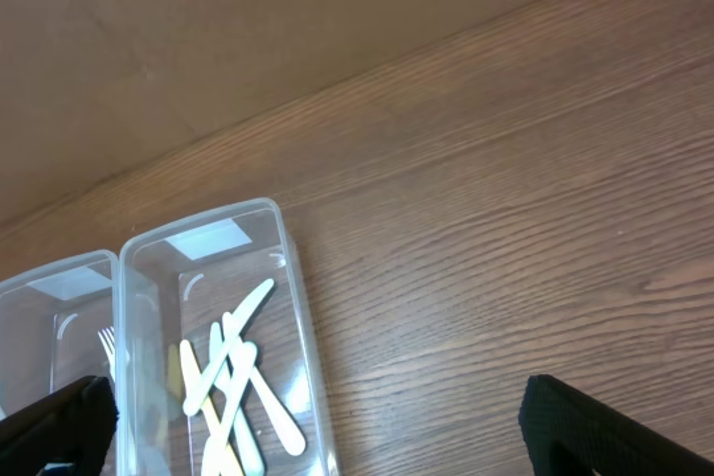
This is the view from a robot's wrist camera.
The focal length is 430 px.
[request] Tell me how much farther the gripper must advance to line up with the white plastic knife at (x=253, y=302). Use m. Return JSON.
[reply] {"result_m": 0.348}
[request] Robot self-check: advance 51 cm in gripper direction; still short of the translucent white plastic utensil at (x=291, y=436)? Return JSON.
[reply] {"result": false}
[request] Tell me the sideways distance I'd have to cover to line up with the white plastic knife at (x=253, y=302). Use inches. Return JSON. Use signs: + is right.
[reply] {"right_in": -2.8}
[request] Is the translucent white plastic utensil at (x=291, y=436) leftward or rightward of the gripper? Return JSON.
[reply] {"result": "left"}
